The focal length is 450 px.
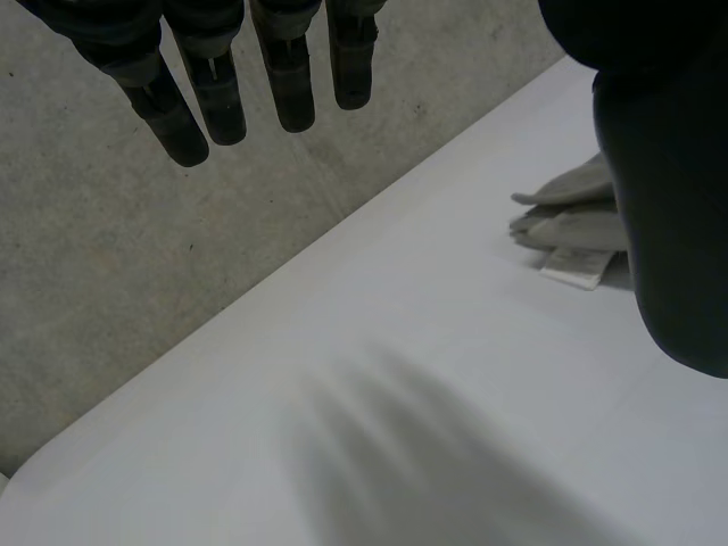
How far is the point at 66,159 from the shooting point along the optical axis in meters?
0.545

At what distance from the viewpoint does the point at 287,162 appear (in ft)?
2.164

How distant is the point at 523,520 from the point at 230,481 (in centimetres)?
19.7

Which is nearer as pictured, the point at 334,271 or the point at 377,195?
the point at 334,271

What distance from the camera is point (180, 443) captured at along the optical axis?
0.375m

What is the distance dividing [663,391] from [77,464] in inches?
20.78

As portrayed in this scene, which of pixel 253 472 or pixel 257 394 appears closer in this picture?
pixel 253 472

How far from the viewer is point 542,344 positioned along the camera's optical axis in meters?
0.241

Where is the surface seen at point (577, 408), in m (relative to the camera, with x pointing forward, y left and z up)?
(0.197, -0.094, -0.059)

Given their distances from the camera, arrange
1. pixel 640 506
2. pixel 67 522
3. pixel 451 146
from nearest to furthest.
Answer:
1. pixel 640 506
2. pixel 67 522
3. pixel 451 146

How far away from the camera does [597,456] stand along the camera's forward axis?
6.86 inches

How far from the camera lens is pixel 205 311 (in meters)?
0.644

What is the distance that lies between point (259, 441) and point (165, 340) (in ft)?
1.245

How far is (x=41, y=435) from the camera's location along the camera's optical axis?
58.2cm

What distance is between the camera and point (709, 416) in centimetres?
16.5

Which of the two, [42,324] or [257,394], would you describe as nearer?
[257,394]

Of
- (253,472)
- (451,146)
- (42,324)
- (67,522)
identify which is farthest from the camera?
(451,146)

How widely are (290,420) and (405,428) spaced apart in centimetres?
10.2

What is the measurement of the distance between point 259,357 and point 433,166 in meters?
0.401

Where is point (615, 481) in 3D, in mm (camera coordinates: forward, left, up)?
(163, -93, -76)

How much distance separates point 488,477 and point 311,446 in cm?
12.2

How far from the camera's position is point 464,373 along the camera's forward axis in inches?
10.09

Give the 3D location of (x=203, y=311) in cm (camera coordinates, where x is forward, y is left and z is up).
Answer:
(64.3, 23.4, -4.9)
